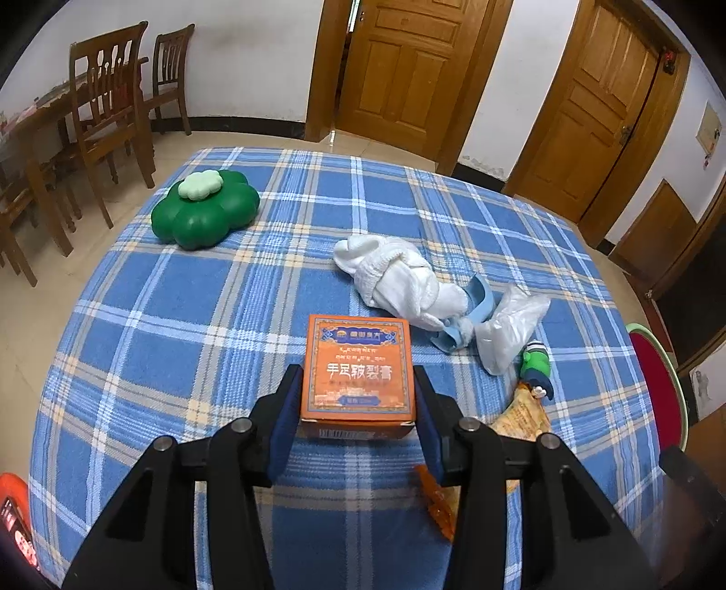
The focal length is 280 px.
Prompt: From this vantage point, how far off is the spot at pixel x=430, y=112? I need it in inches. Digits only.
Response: 58

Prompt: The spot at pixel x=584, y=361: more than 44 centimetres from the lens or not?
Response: No.

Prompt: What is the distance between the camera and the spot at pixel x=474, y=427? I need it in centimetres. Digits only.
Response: 7

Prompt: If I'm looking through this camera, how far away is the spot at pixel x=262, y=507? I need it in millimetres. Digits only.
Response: 100

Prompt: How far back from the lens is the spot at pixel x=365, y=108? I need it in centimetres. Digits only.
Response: 161

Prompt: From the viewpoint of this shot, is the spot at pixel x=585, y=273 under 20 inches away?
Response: Yes.

